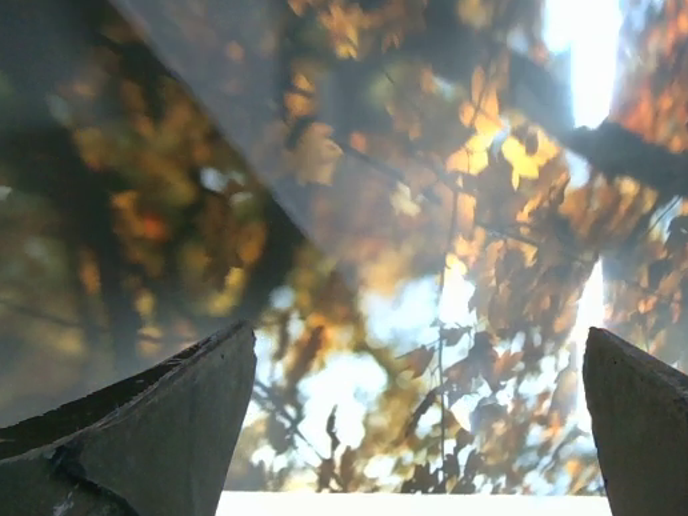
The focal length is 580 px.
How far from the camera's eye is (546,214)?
0.764 feet

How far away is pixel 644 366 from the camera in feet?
0.346

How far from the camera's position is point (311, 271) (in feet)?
0.696

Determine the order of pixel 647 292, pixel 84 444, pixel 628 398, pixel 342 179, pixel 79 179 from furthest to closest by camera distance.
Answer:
pixel 647 292 → pixel 342 179 → pixel 79 179 → pixel 628 398 → pixel 84 444

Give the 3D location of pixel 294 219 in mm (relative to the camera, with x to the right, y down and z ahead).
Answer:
(-17, -13, 206)

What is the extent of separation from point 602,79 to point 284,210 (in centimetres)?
13.9

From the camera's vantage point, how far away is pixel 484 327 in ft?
0.783

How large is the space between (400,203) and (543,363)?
0.104 meters

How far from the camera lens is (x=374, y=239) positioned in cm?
21.6

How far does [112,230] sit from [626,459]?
0.160 meters

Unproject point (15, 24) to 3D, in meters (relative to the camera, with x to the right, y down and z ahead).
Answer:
(-0.089, -0.064, 0.171)

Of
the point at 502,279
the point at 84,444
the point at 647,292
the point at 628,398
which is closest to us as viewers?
the point at 84,444

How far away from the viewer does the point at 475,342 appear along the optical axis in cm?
23.9

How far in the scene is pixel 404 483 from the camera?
0.246m

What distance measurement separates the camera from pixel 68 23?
0.174 meters

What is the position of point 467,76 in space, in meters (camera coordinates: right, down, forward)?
(0.046, -0.067, 0.210)

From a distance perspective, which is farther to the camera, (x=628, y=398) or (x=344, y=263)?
(x=344, y=263)

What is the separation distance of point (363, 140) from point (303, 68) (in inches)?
1.23

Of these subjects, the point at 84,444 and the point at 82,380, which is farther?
the point at 82,380

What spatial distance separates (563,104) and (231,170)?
0.131 m

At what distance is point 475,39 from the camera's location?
0.678 ft

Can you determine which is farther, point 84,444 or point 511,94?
point 511,94

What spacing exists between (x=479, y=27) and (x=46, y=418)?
0.183 m
